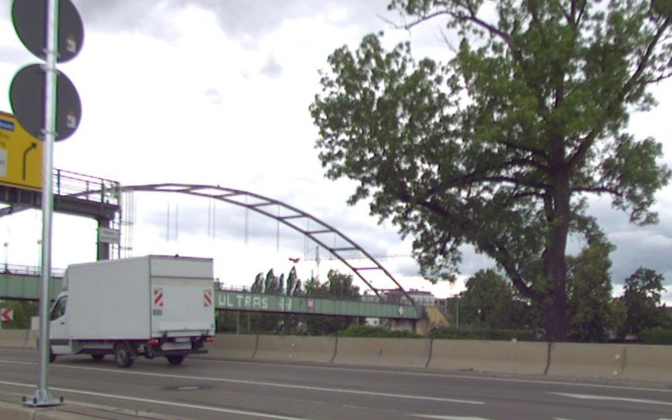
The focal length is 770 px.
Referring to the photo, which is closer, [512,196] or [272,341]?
[272,341]

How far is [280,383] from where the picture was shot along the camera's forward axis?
54.0 feet

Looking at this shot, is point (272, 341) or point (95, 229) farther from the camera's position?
point (95, 229)

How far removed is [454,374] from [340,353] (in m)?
4.64

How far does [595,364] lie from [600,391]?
91.6 inches

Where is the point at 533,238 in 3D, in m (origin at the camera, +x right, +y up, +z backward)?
(6.60, -0.90, -25.21)

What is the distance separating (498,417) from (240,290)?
481 inches

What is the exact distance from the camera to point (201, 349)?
21.1 m

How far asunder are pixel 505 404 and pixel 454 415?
5.21 feet

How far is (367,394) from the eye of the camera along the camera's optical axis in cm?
1378

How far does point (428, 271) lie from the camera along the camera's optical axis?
32410mm

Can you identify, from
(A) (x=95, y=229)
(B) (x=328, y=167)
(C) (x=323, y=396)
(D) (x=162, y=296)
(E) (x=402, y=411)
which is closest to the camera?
(E) (x=402, y=411)

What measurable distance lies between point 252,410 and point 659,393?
7141 mm

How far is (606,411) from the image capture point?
36.4 feet

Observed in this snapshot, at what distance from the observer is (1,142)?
28.4m

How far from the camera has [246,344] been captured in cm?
2457

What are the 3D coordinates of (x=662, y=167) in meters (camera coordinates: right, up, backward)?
(11.28, 1.45, -26.04)

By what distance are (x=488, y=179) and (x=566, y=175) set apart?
319 cm

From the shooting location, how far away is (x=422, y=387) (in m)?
15.3

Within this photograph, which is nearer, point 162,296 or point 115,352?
point 162,296

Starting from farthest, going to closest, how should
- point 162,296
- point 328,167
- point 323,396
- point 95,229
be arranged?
point 95,229
point 328,167
point 162,296
point 323,396

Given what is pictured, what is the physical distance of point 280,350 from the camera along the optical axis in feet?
76.9

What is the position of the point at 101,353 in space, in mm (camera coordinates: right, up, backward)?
(-7090, -4250, -23672)
